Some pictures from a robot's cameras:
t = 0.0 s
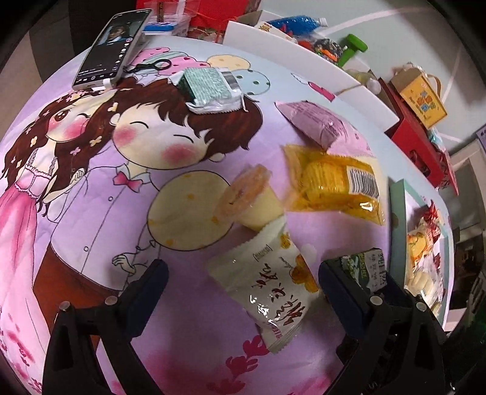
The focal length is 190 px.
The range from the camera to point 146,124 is 5.4 inches.
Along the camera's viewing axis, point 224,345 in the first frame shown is 4.3 inches out.
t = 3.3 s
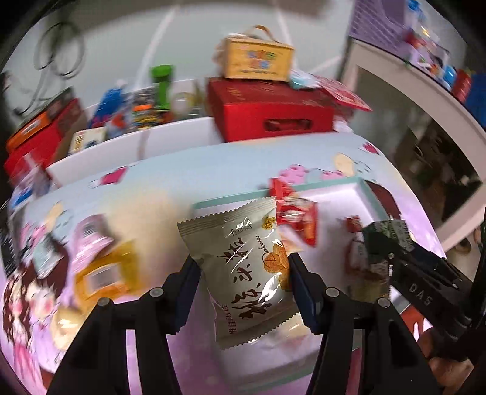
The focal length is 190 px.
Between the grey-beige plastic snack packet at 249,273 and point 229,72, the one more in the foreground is the grey-beige plastic snack packet at 249,273.
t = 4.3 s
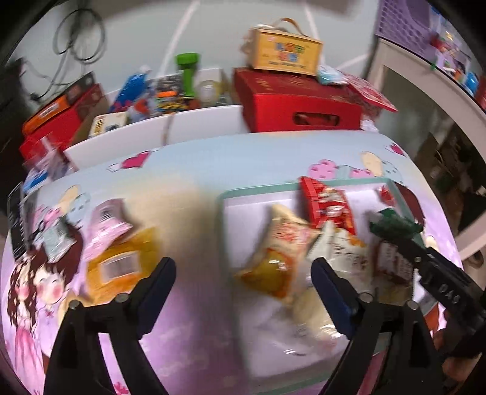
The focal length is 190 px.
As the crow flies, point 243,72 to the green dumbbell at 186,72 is 6.7 inches.
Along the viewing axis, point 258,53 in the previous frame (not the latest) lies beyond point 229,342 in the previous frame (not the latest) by 12.1 inches.
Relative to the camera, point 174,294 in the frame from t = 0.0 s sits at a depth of 4.4 inches.
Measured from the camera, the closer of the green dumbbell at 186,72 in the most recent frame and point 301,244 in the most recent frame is point 301,244 in the most recent frame.
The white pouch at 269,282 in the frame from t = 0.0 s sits 4.5 inches from the camera.
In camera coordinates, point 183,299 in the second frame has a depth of 3.1 inches.
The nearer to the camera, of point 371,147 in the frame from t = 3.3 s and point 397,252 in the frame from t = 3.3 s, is point 397,252 in the frame from t = 3.3 s.
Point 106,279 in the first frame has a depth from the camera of 3.9 inches.
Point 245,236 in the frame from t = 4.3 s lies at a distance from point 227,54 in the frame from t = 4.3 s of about 22.3 inches.
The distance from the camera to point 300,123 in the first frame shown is 6.9 inches.
